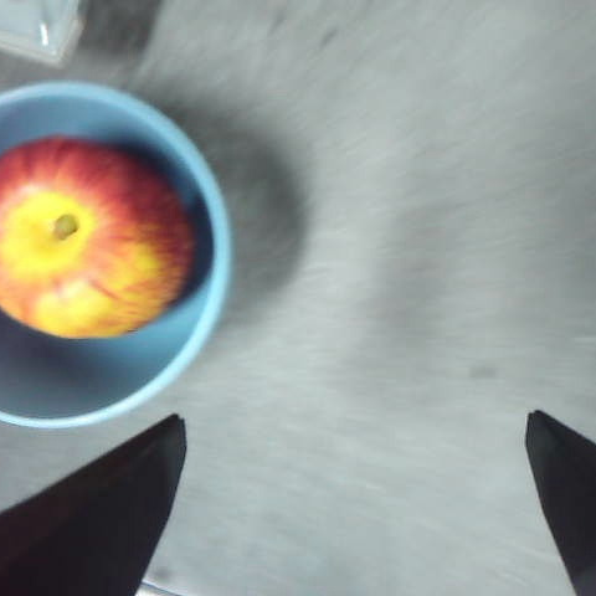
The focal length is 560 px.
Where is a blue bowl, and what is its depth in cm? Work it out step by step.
Pixel: (19, 375)
Endpoints: (90, 85), (90, 422)
Span in the image = 422 - 85 = 337 px
Physical span: about 11.6 cm
Distance from the camera = focal length * physical span / span in the image = 560 * 11.6 / 337 = 19.3 cm
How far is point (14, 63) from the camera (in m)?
0.259
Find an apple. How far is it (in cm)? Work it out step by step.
Pixel: (77, 239)
Endpoints: (46, 332), (107, 147)
Span in the image = sqrt((107 - 46)^2 + (332 - 147)^2) = 195 px
Physical span: about 6.6 cm
Distance from the camera = focal length * physical span / span in the image = 560 * 6.6 / 195 = 19.0 cm
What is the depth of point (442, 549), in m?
0.237
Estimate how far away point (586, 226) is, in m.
0.245
